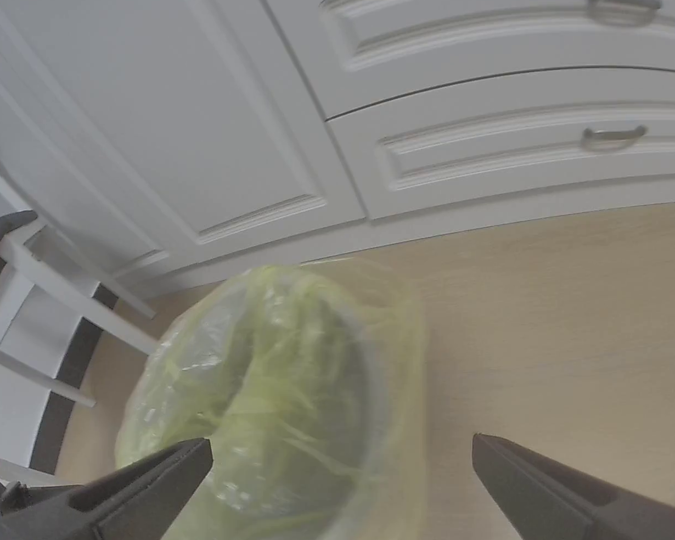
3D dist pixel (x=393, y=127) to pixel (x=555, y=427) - 16.6 in
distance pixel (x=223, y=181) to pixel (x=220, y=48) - 8.2 in
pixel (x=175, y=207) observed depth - 19.2 in
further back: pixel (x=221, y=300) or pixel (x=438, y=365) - pixel (x=438, y=365)
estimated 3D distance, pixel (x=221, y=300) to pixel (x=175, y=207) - 13.9 in
